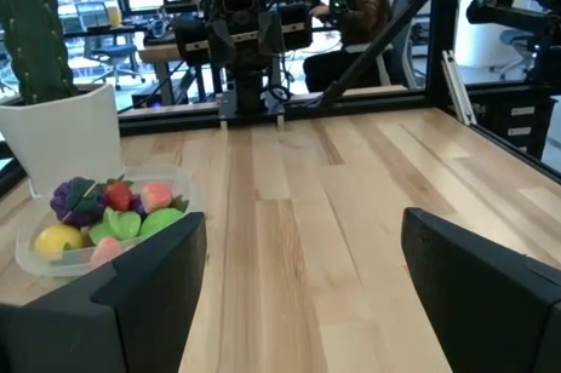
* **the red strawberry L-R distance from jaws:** 0.17 m to the left
